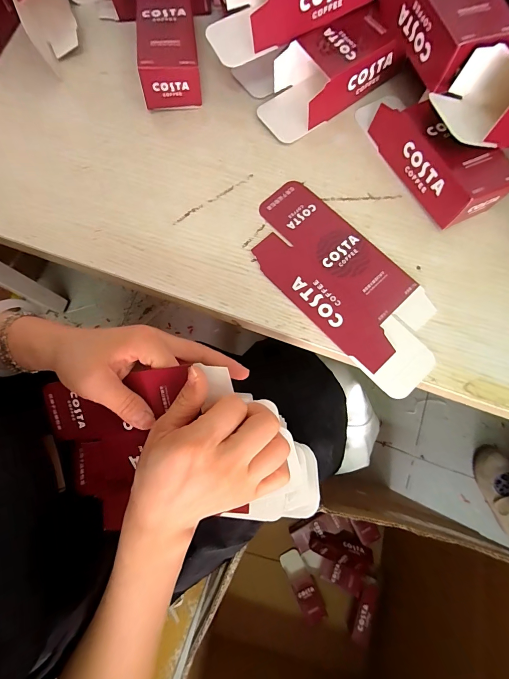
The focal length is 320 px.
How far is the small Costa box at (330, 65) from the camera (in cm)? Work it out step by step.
Edge pixels: (259, 120), (392, 32)
Real span ≈ 16.0 cm
Apparent span = sqrt((392 - 259)^2 + (120 - 32)^2) = 159 px
Distance from the camera = focal length * real span / apparent span = 320 * 16.0 / 159 = 32.2 cm
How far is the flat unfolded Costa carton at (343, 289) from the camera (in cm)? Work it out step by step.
Edge pixels: (261, 203), (433, 369)
Real span ≈ 21.5 cm
Apparent span = sqrt((433 - 261)^2 + (369 - 203)^2) = 239 px
Distance from the camera = focal length * real span / apparent span = 320 * 21.5 / 239 = 28.8 cm
